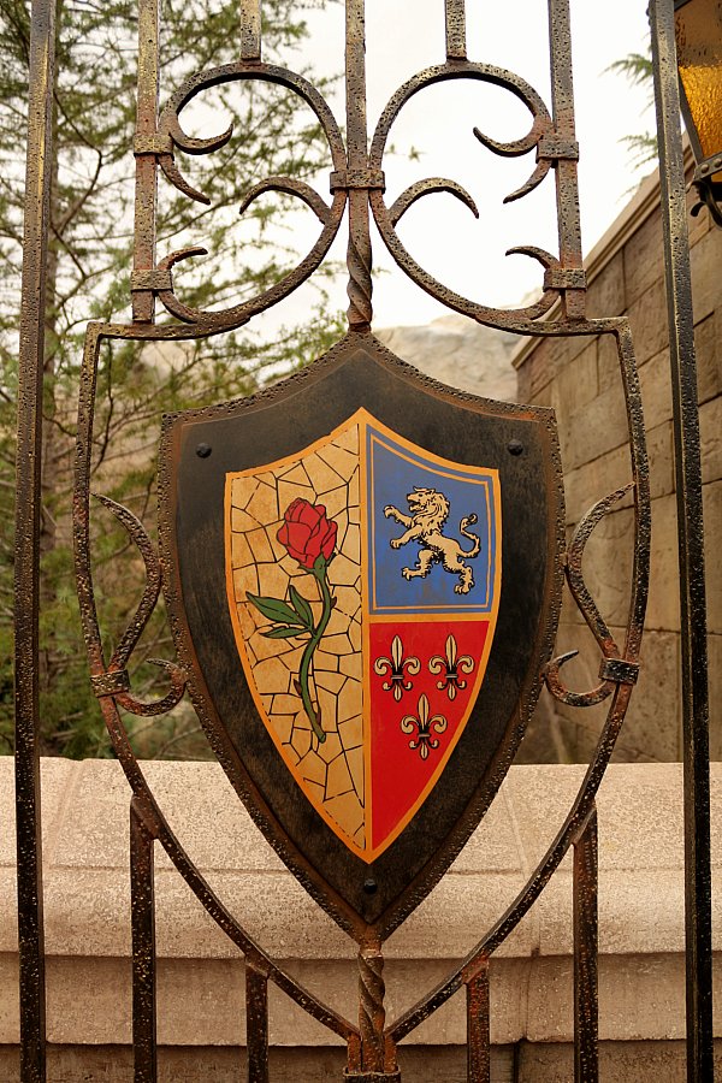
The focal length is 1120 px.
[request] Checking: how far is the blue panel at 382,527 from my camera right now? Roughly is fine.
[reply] Seen from the camera, the blue panel at 382,527 lies at a depth of 112 cm.
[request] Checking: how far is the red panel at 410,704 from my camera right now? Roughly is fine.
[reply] Seen from the camera, the red panel at 410,704 lies at a depth of 111 cm.
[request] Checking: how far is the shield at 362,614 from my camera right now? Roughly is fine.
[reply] Seen from the camera, the shield at 362,614 lies at a depth of 111 cm.
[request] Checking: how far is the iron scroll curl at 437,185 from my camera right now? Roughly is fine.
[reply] Seen from the camera, the iron scroll curl at 437,185 lies at a depth of 114 cm.
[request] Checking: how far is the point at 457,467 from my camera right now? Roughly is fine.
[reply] Seen from the camera, the point at 457,467 lies at a depth of 112 cm.
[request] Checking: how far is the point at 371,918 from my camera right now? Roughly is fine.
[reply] Seen from the camera, the point at 371,918 lies at a depth of 111 cm.
